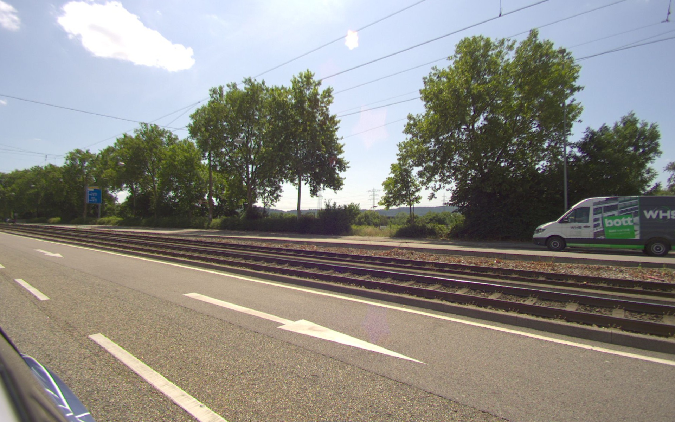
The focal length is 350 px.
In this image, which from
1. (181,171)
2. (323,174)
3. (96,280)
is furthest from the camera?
(181,171)

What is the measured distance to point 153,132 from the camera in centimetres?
5842

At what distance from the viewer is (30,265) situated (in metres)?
10.6

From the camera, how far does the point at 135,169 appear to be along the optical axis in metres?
53.1

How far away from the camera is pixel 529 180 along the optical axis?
82.6 ft

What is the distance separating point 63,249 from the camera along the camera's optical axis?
52.3 feet

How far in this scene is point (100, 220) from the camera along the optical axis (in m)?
72.0

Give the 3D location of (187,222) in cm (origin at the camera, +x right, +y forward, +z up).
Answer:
(-2085, 5036, -180)

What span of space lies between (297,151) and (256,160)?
16.4 ft

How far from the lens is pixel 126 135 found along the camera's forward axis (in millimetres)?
58522

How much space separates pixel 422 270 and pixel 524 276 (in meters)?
2.77

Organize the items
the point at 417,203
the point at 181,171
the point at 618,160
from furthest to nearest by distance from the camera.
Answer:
1. the point at 181,171
2. the point at 417,203
3. the point at 618,160

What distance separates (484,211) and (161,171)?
47049 millimetres

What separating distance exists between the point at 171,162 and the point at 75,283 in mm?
47549

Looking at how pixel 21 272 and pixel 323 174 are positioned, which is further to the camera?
pixel 323 174

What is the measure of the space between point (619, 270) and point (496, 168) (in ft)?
46.1

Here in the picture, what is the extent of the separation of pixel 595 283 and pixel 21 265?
16.1 m

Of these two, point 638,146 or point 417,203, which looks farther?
point 417,203

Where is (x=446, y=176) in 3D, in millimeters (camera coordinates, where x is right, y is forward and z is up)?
(8825, 27135, 2513)

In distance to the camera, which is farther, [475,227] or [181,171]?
[181,171]

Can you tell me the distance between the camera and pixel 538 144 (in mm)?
25096

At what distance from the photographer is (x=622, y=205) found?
50.1ft

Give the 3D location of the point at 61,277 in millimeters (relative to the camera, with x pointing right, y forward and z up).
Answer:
(-6632, 8583, -1605)
